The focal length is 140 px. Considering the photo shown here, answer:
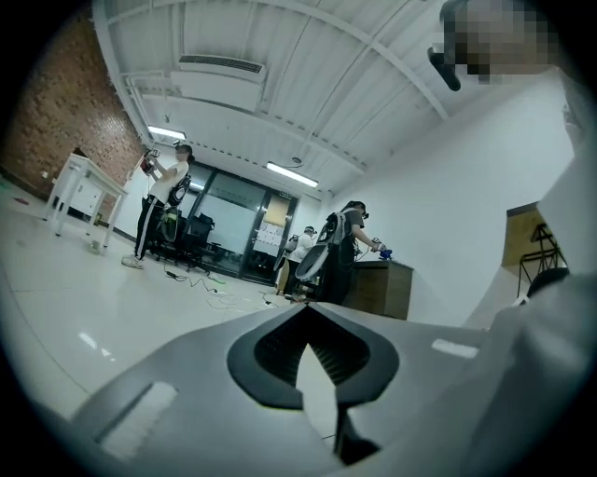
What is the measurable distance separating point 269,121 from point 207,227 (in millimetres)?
2412

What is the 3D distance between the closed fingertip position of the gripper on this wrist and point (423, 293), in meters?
1.692

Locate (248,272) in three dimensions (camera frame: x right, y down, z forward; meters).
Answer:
(-1.334, 0.930, 3.318)

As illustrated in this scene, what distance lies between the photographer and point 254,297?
1.753 metres

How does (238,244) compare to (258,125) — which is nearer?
(258,125)

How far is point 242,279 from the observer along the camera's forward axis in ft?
10.390

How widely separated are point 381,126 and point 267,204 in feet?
10.569

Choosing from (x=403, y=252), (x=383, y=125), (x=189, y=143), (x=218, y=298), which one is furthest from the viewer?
(x=189, y=143)

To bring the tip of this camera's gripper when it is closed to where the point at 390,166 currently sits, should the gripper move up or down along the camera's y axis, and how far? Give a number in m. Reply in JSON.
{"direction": "up", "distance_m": 1.273}

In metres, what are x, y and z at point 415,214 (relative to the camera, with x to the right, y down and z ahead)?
(1.424, -0.260, 1.478)

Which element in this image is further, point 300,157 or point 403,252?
point 300,157

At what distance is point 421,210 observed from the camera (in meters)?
1.412

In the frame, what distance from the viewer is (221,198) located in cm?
342.1

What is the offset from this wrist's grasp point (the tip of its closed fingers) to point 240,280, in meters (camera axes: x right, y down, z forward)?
(-1.383, 0.962, 2.784)

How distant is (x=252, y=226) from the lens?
3.572 m

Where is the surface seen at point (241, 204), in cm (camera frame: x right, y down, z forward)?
(-165.3, -84.1, 359.0)

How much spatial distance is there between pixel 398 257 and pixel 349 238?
28.64 inches

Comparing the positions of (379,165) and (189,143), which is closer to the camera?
(379,165)

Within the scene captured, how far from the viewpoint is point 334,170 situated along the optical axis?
3169 mm

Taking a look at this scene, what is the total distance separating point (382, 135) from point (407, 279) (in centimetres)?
238.5

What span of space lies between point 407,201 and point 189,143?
514.4 centimetres

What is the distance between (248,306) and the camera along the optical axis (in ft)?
4.219

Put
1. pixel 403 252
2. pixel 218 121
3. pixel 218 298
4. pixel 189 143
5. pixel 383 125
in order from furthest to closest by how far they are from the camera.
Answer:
pixel 189 143 > pixel 218 121 > pixel 383 125 > pixel 403 252 > pixel 218 298

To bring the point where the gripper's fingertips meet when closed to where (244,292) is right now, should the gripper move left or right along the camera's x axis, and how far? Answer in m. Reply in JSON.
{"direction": "left", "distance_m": 0.861}

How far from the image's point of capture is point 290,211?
159.54 inches

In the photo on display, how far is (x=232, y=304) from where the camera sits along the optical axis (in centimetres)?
121.8

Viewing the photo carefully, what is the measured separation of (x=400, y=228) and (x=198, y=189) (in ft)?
14.952
